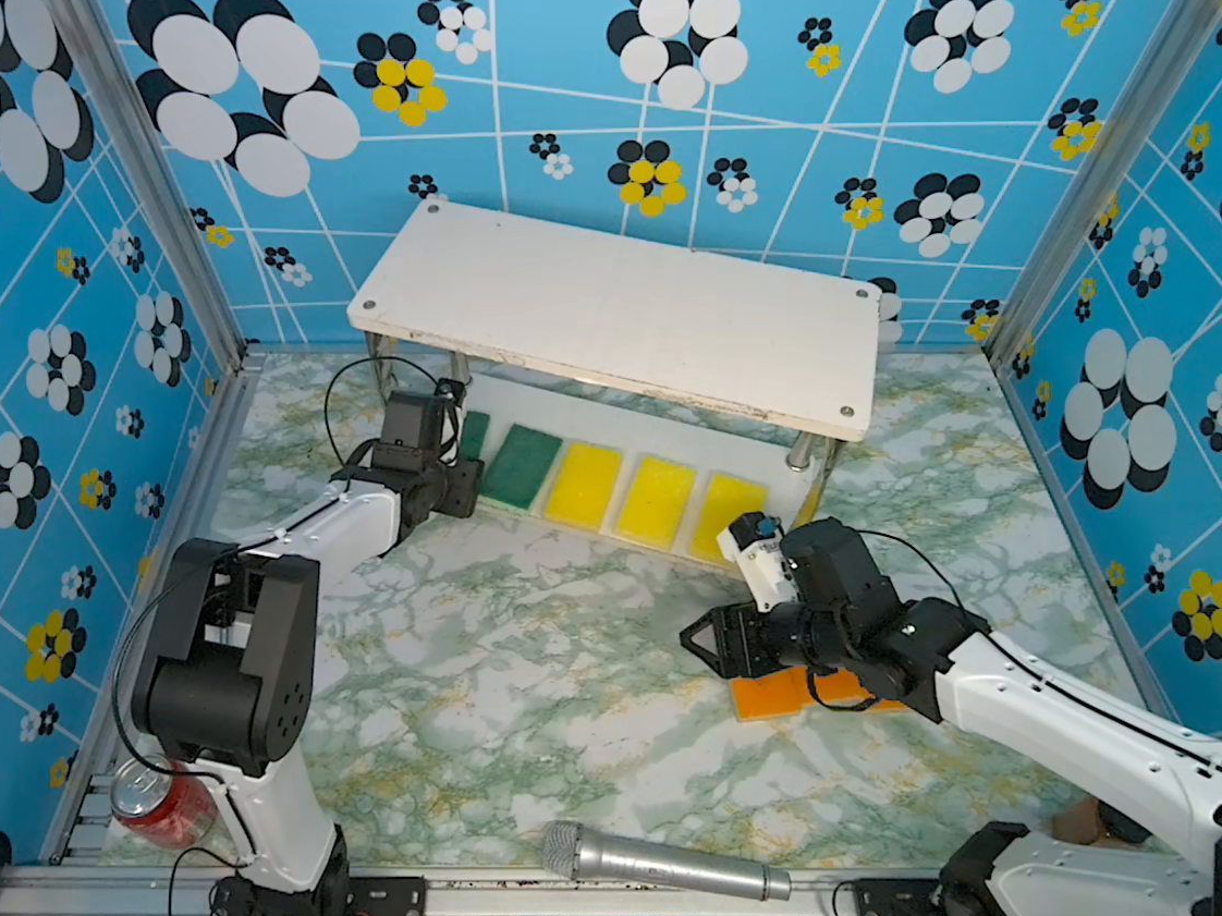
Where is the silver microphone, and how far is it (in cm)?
(577, 850), 75.5 cm
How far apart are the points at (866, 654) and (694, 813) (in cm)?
30.8
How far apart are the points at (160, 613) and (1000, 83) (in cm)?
102.3
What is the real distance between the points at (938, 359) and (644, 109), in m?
0.602
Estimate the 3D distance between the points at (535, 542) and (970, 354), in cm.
73.9
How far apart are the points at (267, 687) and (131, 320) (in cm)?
70.2
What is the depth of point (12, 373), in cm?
79.9
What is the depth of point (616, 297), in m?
0.796
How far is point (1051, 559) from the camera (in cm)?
99.7
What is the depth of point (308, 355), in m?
1.233
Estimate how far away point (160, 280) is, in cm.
107.2
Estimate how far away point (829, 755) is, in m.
0.852
